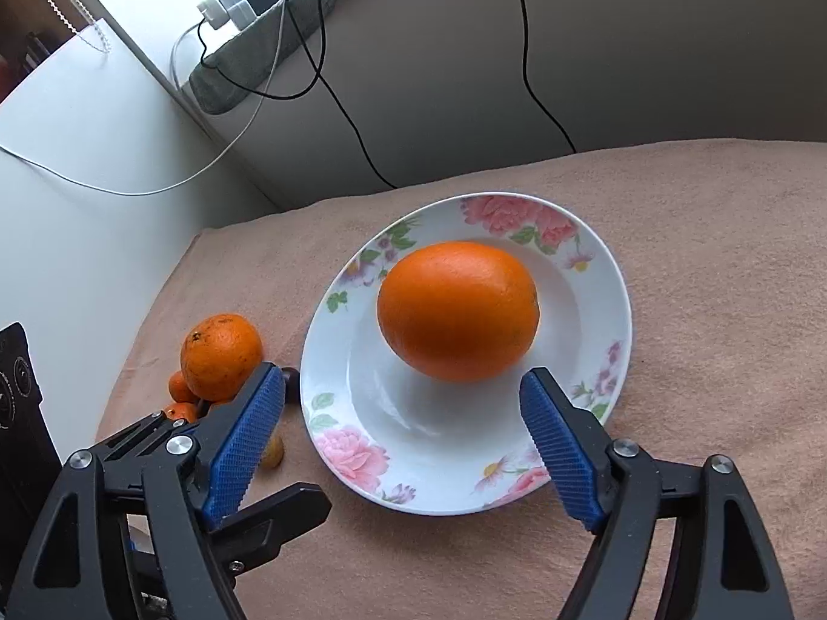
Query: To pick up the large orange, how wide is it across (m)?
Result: 0.073
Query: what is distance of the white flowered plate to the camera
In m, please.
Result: 0.141
